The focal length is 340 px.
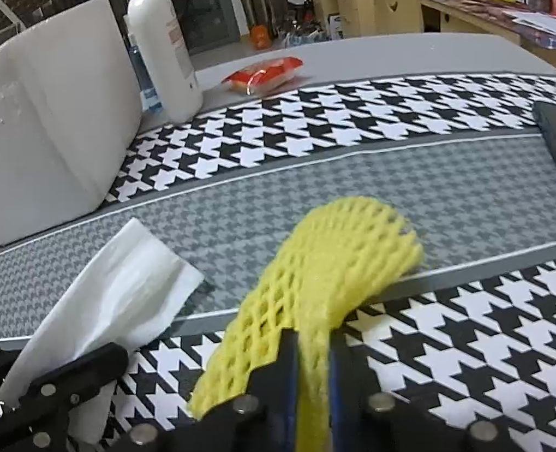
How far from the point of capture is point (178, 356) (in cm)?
14.6

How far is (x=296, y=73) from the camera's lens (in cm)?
34.7

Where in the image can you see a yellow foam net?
(328, 263)

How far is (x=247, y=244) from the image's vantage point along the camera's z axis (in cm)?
18.5

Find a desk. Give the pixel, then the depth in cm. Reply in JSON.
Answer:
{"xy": [474, 5], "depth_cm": 58.4}

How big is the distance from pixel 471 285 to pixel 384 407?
93 millimetres

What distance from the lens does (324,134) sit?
247 mm

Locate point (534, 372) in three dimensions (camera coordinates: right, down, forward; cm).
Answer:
(10.6, 5.9, 9.9)

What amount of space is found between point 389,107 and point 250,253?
0.175 m

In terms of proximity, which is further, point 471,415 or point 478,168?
point 478,168

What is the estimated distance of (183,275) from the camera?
16.6cm

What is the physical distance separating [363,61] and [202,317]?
330mm

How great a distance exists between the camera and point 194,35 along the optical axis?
10.981 ft

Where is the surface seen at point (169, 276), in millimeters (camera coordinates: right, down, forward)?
(-55, 24, 161)

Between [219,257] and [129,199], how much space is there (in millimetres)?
117

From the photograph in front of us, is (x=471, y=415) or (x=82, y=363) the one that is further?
(x=82, y=363)

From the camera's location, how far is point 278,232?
185mm

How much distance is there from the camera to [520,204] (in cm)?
16.0

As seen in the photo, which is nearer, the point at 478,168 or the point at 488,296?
the point at 488,296
